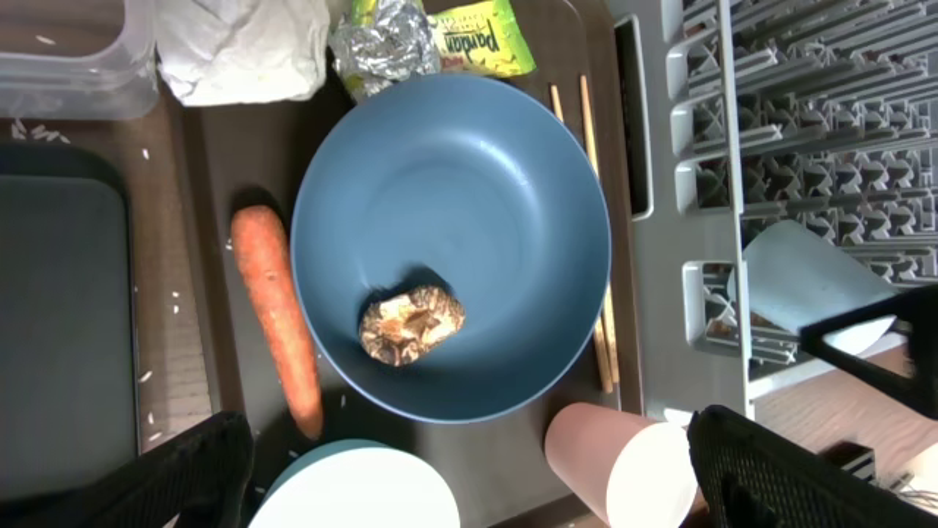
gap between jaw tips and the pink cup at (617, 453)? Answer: 21.9 cm
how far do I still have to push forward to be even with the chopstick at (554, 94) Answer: 30.0 cm
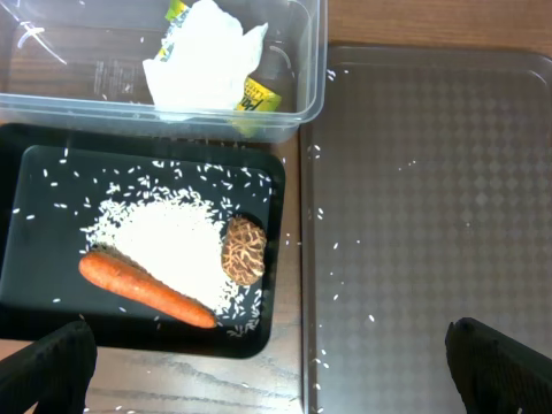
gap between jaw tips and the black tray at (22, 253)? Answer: 35.3 cm
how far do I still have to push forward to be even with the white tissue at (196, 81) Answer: 28.7 cm
